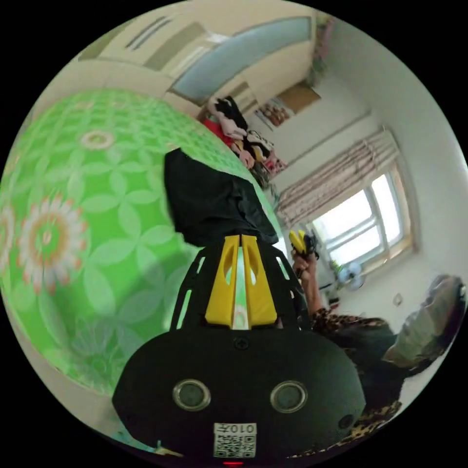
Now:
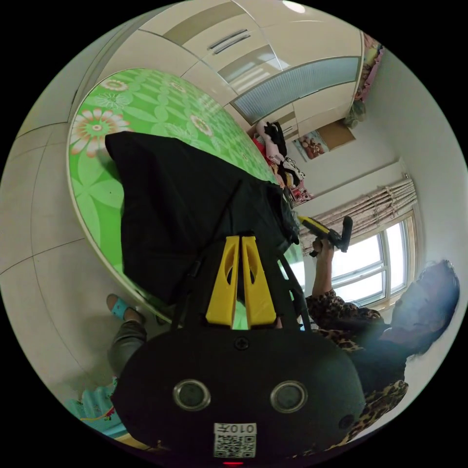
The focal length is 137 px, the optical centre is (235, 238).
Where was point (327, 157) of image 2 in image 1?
[294, 121]
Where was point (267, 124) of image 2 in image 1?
[218, 100]
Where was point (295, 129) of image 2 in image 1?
[252, 100]
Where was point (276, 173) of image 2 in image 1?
[242, 149]
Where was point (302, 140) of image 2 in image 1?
[264, 109]
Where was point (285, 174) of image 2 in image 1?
[252, 148]
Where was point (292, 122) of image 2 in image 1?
[246, 93]
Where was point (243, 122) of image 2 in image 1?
[190, 106]
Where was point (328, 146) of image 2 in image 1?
[293, 110]
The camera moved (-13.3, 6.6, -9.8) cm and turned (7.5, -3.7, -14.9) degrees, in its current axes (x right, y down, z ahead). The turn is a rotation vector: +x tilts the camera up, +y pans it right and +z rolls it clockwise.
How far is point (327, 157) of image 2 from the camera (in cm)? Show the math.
Match in image 1: (294, 121)
Lens distortion: too large to triangulate
Depth ≈ 201.6 cm
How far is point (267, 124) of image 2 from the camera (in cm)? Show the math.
Match in image 1: (218, 100)
Lens distortion: too large to triangulate
Depth ≈ 129.8 cm
